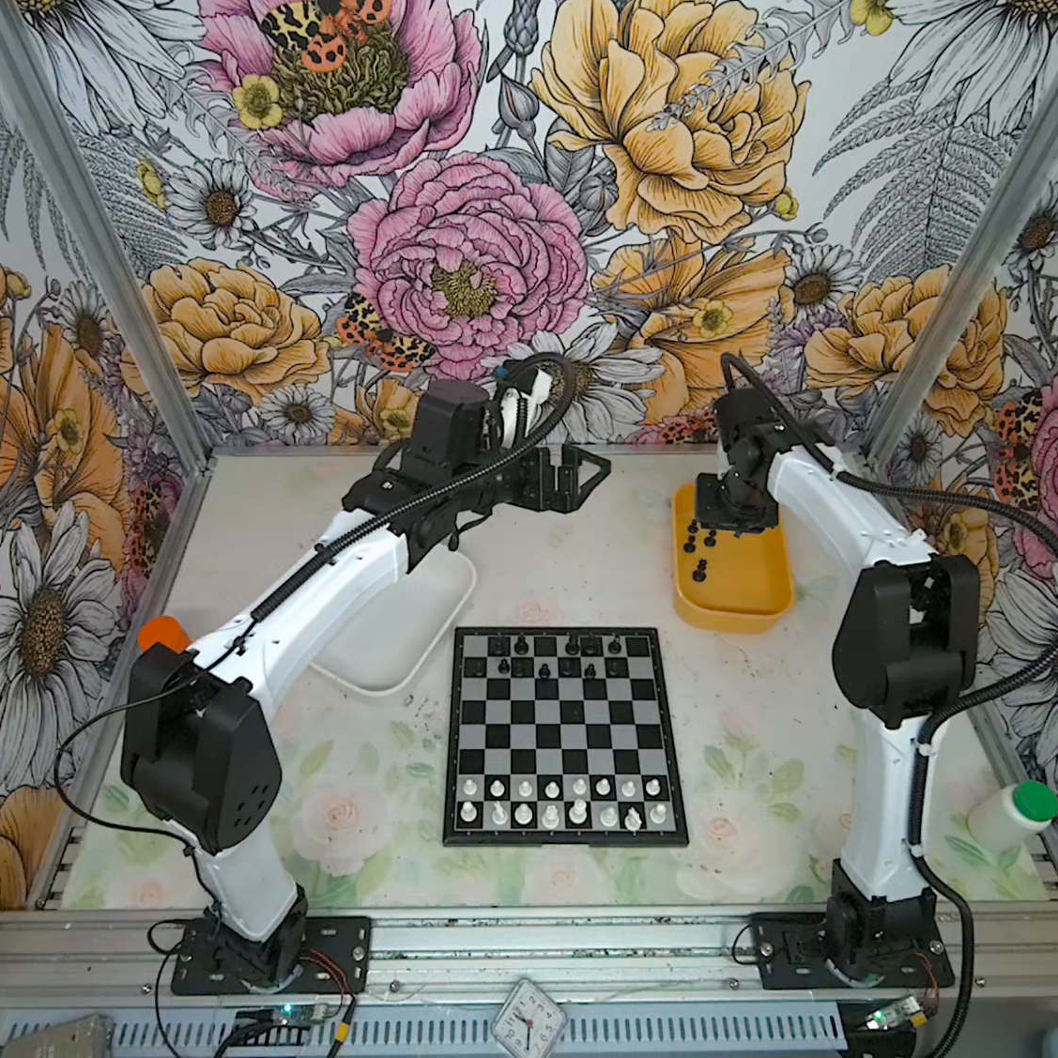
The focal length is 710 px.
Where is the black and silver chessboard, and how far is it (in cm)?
(558, 736), 89.4 cm
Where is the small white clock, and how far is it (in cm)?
(528, 1023), 69.5 cm
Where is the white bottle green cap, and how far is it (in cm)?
(1011, 817), 76.6 cm
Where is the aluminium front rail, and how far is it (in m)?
(599, 960), 0.760 m
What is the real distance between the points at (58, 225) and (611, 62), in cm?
71.8
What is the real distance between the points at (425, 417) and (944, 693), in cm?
48.9
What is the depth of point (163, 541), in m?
1.186
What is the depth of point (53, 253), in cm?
90.2
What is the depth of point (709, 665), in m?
0.982
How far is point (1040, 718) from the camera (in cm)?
90.7
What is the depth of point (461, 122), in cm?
88.8
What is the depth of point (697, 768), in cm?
88.8
